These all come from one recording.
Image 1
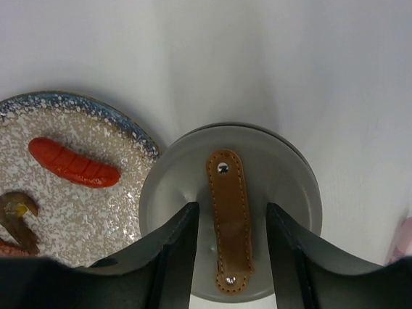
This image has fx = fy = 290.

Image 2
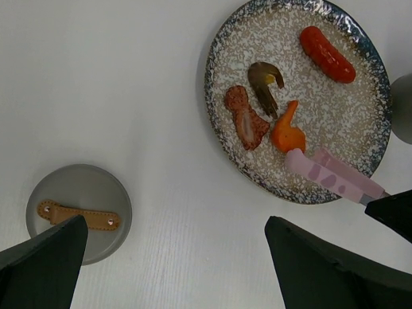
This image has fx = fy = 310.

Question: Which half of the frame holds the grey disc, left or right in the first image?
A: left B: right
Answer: B: right

